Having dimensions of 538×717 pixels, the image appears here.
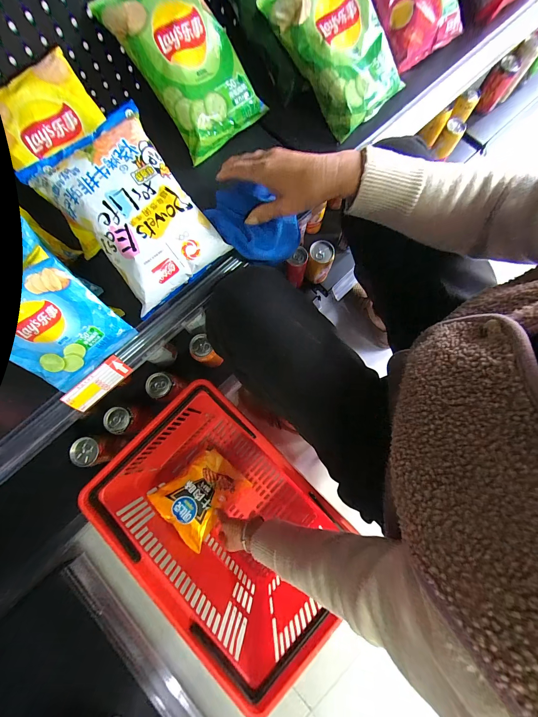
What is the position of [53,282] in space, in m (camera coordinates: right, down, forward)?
(-0.258, -0.092, 0.335)

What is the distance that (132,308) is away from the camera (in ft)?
1.368

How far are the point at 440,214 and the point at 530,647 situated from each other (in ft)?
1.278

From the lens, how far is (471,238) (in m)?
0.353

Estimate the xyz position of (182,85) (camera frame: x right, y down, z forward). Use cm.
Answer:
(-12.4, -39.4, 40.4)

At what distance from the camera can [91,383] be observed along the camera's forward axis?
15.75 inches

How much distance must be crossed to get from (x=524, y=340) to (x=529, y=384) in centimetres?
3.2

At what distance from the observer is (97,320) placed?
0.376 metres

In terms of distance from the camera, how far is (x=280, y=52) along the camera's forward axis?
437 millimetres

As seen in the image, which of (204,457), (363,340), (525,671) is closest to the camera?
(525,671)

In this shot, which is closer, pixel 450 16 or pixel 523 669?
pixel 523 669

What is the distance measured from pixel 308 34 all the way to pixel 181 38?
0.185 metres

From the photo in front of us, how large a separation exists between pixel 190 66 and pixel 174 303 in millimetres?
337

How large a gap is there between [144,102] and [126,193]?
277mm

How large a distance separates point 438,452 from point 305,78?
57.1 cm

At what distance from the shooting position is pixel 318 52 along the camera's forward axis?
41.6 cm

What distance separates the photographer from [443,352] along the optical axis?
0.797 ft

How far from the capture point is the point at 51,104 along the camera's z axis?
0.368m

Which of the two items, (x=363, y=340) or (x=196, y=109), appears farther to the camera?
(x=363, y=340)

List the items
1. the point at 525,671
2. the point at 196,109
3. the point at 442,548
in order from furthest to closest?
the point at 196,109 > the point at 442,548 > the point at 525,671

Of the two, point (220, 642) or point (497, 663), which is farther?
point (220, 642)

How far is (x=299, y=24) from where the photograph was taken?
16.02 inches

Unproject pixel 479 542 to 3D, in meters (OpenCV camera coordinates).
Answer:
(0.120, 0.105, 0.160)
